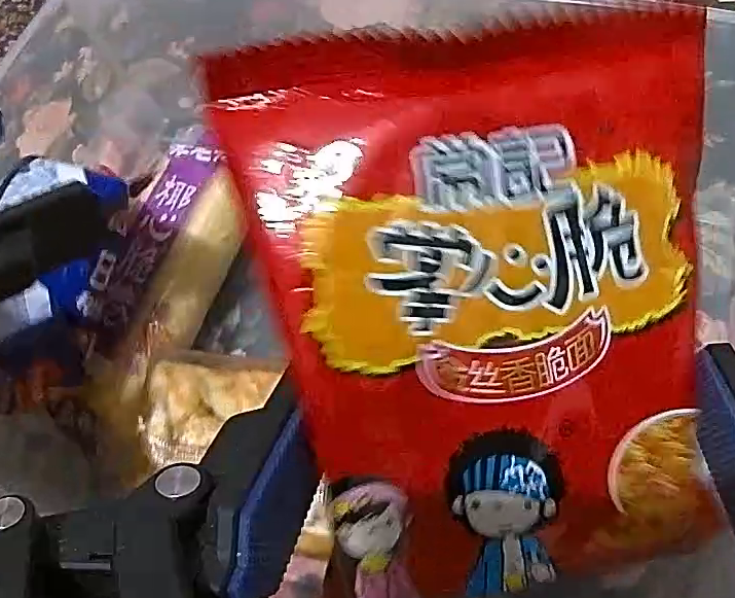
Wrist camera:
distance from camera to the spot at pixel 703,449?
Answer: approx. 92 mm
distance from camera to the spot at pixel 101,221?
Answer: approx. 141 mm
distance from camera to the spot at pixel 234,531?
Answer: approx. 79 mm
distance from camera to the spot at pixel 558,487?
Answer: approx. 96 mm
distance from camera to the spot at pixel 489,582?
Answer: approx. 100 mm
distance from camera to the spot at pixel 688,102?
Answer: approx. 82 mm
